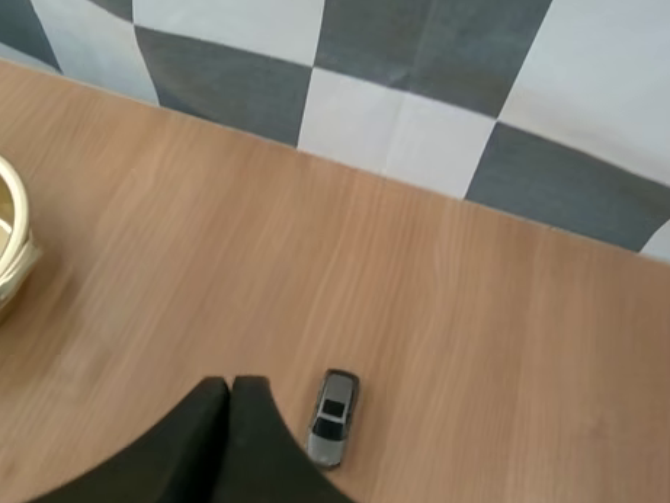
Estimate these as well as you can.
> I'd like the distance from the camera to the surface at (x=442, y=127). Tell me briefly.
47.5 cm.
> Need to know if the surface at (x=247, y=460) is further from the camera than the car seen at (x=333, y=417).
no
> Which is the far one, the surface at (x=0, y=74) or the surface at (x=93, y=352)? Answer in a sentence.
I'd go with the surface at (x=0, y=74).
